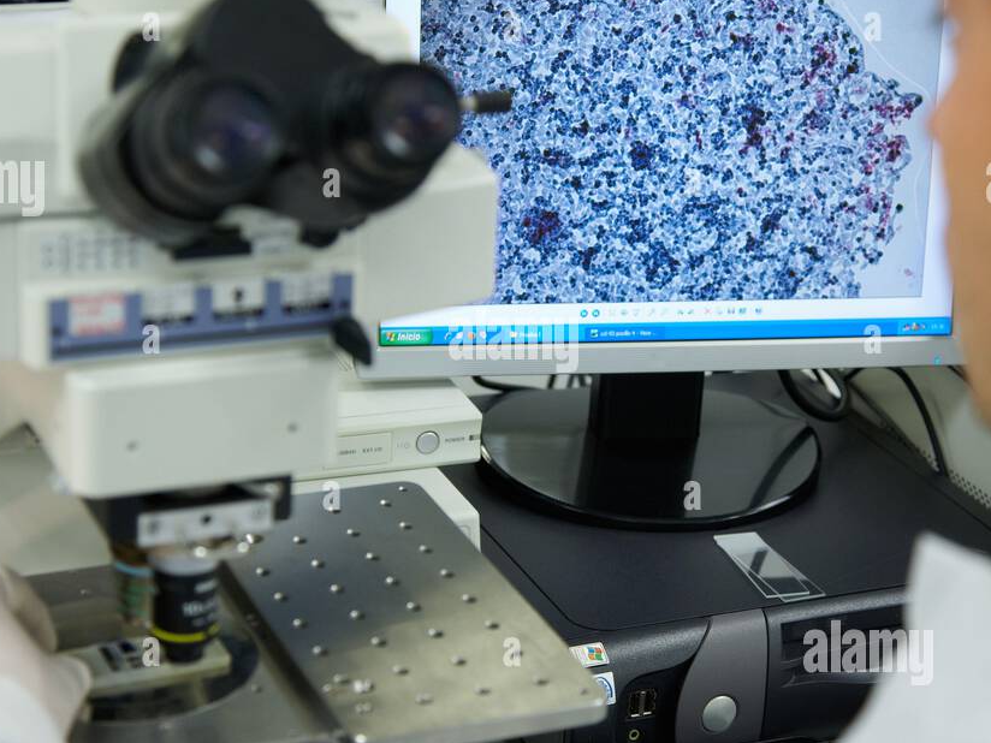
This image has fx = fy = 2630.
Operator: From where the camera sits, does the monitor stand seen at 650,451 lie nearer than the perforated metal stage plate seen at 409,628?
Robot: No
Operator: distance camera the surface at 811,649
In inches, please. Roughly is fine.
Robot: 60
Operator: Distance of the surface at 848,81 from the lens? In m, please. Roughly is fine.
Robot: 1.58
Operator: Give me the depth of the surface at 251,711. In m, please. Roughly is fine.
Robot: 1.20
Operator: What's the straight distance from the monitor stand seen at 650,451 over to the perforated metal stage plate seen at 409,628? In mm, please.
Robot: 454
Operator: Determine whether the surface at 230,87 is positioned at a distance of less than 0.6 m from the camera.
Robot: No
